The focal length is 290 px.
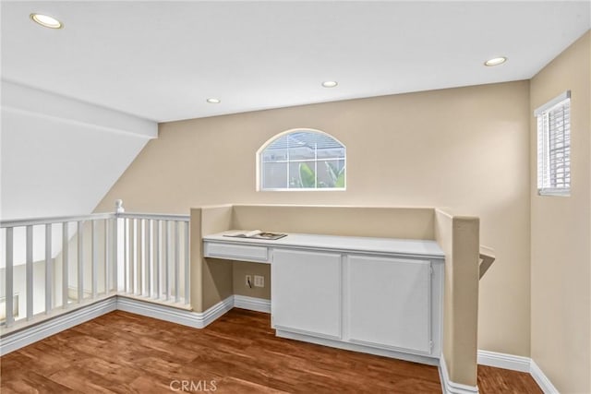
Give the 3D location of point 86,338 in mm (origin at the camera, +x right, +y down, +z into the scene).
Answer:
(-1840, 1243, 2533)

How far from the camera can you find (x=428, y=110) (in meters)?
2.81

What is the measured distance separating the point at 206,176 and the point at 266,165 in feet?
2.77

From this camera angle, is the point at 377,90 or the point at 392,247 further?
the point at 377,90

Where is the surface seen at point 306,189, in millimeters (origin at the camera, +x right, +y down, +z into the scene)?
(123, -86, 3336)

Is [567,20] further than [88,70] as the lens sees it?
No

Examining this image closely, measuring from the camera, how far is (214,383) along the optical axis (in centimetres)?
198

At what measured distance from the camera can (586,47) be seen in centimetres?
176

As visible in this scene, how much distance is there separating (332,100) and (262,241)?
1.68 meters

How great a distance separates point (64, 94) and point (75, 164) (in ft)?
3.95

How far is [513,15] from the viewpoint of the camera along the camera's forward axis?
1.58m

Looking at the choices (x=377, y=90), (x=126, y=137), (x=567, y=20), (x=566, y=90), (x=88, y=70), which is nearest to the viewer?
(x=567, y=20)

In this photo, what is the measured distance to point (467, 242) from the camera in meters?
1.75

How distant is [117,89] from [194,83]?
78 cm

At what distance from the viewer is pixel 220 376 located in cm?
205

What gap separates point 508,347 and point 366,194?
1843mm

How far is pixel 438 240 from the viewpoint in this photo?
2465 mm

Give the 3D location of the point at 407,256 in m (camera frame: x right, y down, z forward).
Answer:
(0.83, 0.45, 2.13)

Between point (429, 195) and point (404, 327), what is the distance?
4.24 ft

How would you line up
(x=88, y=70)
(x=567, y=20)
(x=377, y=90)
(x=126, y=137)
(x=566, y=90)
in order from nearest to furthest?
(x=567, y=20)
(x=566, y=90)
(x=88, y=70)
(x=377, y=90)
(x=126, y=137)

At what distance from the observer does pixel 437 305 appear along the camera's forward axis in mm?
2084

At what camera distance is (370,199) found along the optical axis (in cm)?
303

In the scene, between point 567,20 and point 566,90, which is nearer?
point 567,20
